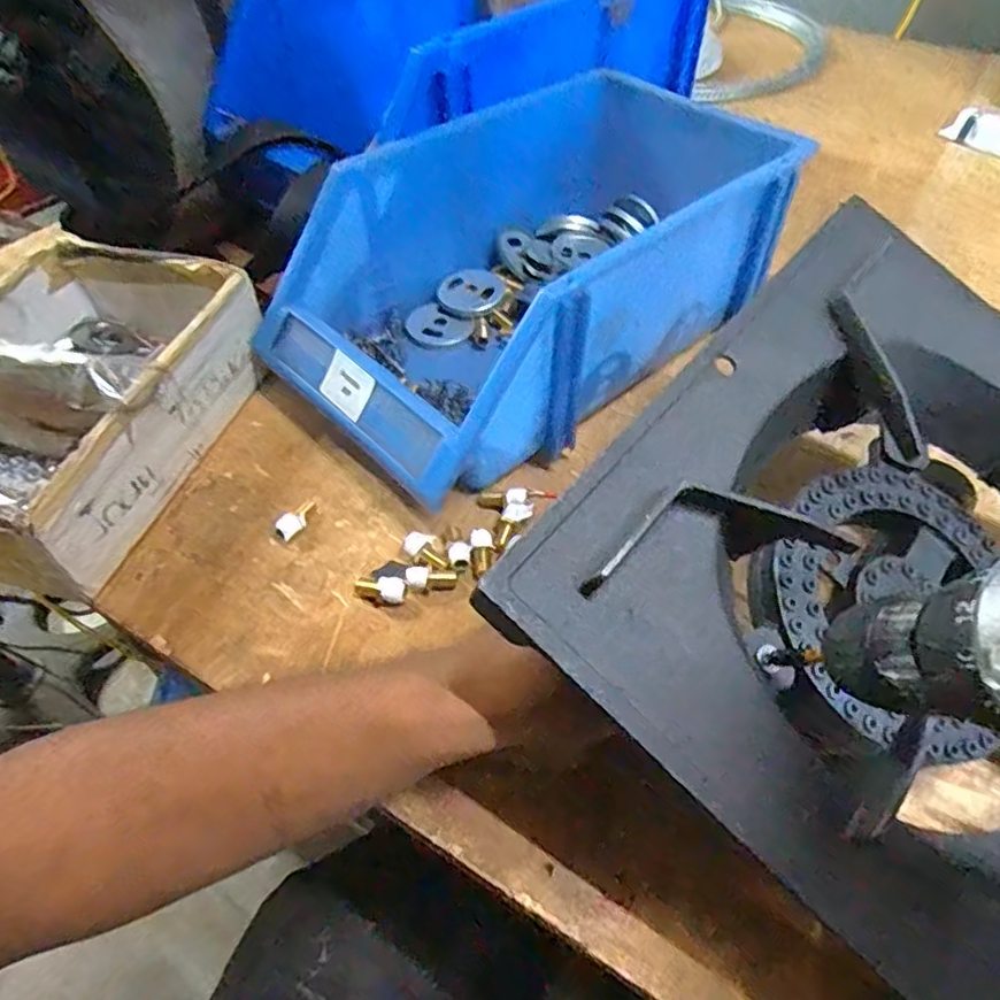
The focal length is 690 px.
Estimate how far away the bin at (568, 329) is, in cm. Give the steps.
Edges: (391, 480), (815, 142)
Actual size: about 36.9 cm
Size in the image = sqrt((815 - 391)^2 + (480 - 142)^2) = 542 px
Distance from the camera = focal length * actual size / size in the image = 690 * 36.9 / 542 = 47.0 cm
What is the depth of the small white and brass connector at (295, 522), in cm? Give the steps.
Edges: (276, 537), (315, 501)
Actual size: about 3.1 cm
Size in the image = sqrt((315 - 276)^2 + (537 - 501)^2) = 53 px
Distance from the camera = focal length * actual size / size in the image = 690 * 3.1 / 53 = 40.4 cm
